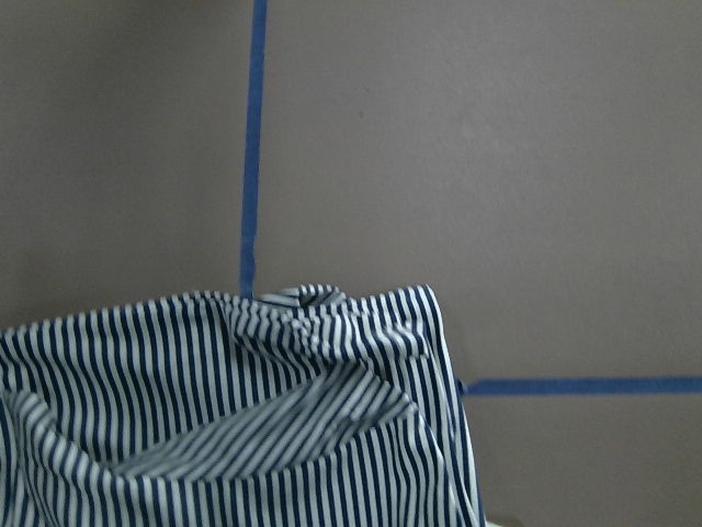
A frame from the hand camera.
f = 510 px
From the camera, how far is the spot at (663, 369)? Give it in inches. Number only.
11.9
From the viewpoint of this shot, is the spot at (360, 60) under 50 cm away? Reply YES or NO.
YES
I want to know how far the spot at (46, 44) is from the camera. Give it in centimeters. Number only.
36.1
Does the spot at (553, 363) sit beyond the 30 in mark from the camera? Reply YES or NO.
NO
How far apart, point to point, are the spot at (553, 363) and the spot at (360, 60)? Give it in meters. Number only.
0.242
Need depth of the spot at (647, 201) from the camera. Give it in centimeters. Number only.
33.6
